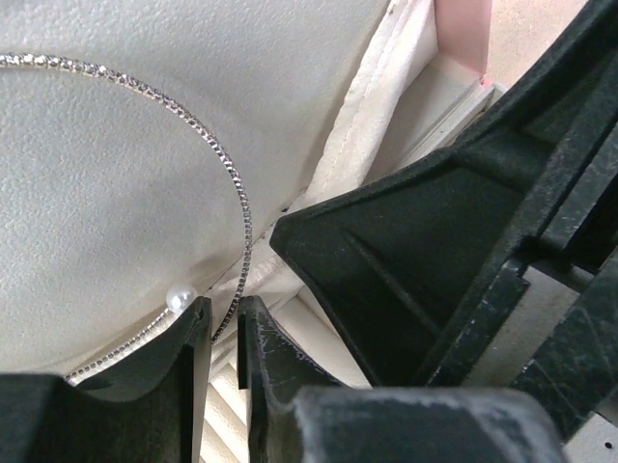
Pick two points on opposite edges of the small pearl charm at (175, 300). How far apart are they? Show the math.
True size ≈ 1.1 cm
Edge pixels: (168, 308), (190, 286)
Apparent size = √((190 − 168)² + (308 − 286)²) = 31 px
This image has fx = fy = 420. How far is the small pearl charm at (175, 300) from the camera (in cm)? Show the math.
Distance from the camera = focal length × true size ÷ apparent size = 420 × 1.1 ÷ 31 = 14.9 cm
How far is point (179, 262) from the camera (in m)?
0.142
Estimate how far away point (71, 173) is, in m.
0.102
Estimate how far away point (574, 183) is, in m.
0.069
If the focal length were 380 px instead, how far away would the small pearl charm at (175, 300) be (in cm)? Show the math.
Distance from the camera = focal length × true size ÷ apparent size = 380 × 1.1 ÷ 31 = 13.5 cm
